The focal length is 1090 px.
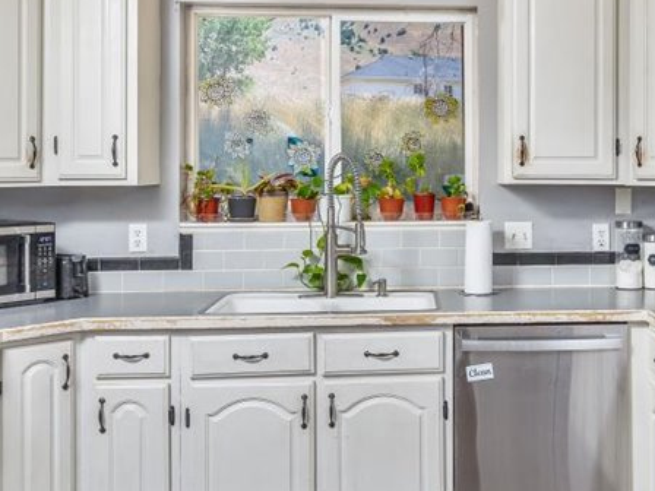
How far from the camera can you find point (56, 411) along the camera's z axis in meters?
3.54

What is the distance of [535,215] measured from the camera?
13.8 ft

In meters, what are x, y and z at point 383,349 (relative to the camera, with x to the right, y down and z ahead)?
(0.19, 0.34, 3.55)

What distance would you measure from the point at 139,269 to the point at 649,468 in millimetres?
2047

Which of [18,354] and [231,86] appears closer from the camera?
[18,354]

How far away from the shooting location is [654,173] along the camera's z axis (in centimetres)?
383

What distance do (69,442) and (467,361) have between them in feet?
4.23

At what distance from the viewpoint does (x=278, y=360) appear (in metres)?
3.56

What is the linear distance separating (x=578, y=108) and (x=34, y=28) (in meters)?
1.89

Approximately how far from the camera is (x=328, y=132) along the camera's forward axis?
432 cm

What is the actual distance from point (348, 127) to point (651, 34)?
1205mm

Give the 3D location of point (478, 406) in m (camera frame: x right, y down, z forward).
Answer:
(0.50, 0.53, 3.53)

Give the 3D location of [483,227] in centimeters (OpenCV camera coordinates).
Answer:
(57, -7, 396)

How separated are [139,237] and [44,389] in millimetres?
917

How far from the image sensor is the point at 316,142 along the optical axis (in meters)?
4.32

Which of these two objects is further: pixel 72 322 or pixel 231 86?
pixel 231 86

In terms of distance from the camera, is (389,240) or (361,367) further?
(389,240)

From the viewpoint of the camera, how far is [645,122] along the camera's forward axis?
384 centimetres

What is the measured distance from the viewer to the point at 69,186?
13.3 feet

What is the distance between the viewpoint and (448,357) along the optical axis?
11.6 ft

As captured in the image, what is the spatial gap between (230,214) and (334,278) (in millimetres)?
539
